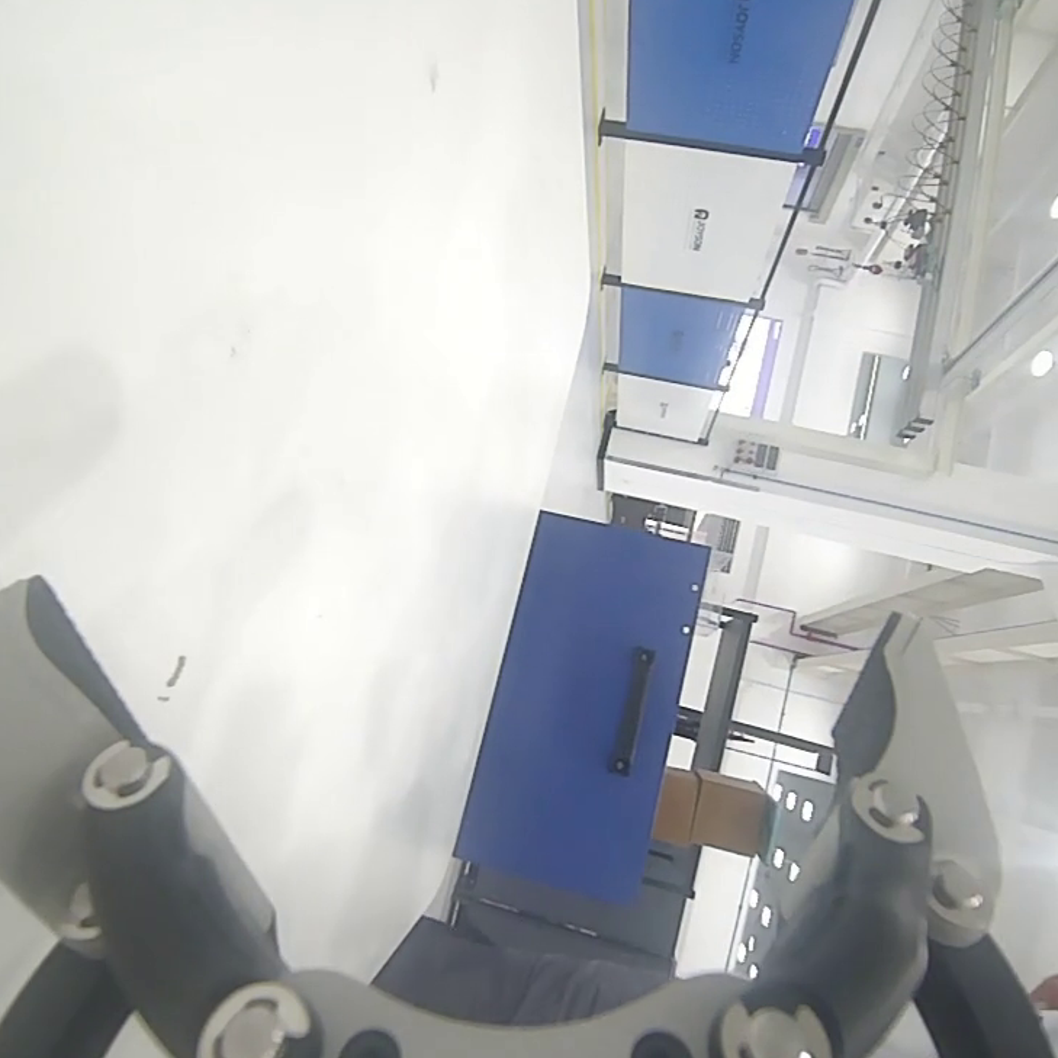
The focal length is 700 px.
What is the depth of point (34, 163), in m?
0.10
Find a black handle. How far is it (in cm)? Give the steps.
Location: (645, 656)
Endpoints: (619, 774), (645, 648)
Apparent span = √((645 − 619)² + (774 − 648)²) = 129 px
Real span ≈ 14.0 cm
Distance from the camera = focal length × real span ÷ apparent span = 700 × 14.0 ÷ 129 = 76.0 cm
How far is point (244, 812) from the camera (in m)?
0.22
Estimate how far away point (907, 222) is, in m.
5.92
